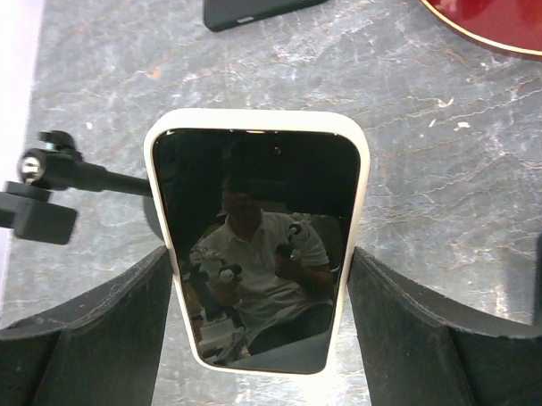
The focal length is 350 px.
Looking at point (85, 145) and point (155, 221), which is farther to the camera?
point (85, 145)

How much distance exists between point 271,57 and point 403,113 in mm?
151

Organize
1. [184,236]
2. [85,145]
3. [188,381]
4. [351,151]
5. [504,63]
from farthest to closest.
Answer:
[85,145] → [188,381] → [504,63] → [184,236] → [351,151]

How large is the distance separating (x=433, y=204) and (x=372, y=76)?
129 mm

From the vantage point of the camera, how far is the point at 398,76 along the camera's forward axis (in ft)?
1.020

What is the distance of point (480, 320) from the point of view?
0.073 meters

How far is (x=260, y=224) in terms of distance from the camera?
0.425 ft

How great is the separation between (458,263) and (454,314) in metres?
0.224

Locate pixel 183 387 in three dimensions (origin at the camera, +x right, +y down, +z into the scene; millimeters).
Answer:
(-93, 197, 365)

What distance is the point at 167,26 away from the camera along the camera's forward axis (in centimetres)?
43.7

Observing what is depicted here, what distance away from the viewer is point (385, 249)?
299 mm

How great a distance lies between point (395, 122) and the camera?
1.010ft

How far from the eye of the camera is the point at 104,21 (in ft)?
1.604

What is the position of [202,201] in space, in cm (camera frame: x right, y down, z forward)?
(-2.5, -0.1, 12.5)

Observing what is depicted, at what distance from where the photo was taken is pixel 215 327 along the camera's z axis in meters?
0.167

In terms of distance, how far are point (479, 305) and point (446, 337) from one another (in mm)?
239

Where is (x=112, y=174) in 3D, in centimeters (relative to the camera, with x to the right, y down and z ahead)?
(-13.2, -2.4, 28.8)

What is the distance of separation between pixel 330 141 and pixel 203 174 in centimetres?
4.4

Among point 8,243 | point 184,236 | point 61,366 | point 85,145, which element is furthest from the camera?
point 8,243

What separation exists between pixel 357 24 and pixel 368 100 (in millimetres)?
77

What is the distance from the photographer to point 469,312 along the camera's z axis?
3.17 inches

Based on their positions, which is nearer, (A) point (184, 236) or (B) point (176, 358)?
(A) point (184, 236)
